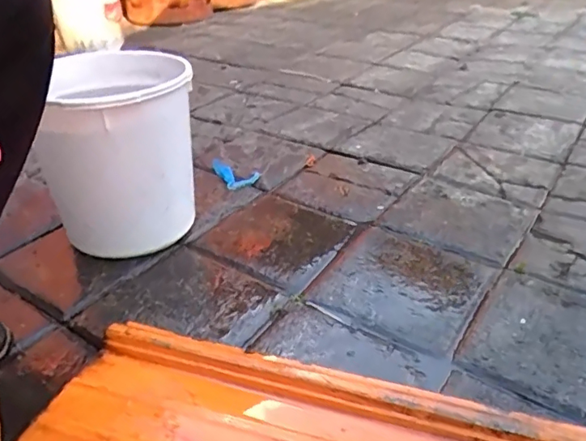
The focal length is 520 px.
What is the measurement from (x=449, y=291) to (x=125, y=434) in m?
0.438

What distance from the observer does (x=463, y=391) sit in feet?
1.849

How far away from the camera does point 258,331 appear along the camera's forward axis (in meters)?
0.649

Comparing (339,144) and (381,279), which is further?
(339,144)

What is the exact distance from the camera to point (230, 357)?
1.891 ft

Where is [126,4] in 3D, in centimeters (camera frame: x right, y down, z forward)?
(-78.3, -101.6, 244.5)

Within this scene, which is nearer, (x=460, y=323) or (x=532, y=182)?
(x=460, y=323)

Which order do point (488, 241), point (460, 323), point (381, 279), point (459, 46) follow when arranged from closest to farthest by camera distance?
point (460, 323) < point (381, 279) < point (488, 241) < point (459, 46)

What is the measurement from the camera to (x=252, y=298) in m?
0.698

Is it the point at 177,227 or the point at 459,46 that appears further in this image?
the point at 459,46

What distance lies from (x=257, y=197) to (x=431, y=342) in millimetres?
456

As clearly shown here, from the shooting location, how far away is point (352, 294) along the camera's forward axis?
70.0cm

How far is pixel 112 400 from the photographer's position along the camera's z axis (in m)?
0.539

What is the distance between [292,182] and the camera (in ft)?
3.289

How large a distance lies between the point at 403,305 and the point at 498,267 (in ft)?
0.565

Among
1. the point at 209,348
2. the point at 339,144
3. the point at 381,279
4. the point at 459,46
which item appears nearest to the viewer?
the point at 209,348

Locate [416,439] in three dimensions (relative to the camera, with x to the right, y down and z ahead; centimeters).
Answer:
(11.7, 20.8, 49.4)

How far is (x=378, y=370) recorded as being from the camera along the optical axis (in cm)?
58.7

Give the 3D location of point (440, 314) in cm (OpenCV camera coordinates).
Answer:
(18.9, 12.0, 66.4)

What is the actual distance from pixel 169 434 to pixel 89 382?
0.120 m

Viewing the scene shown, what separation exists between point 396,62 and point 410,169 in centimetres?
102.6

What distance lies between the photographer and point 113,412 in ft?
1.727

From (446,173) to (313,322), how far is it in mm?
520
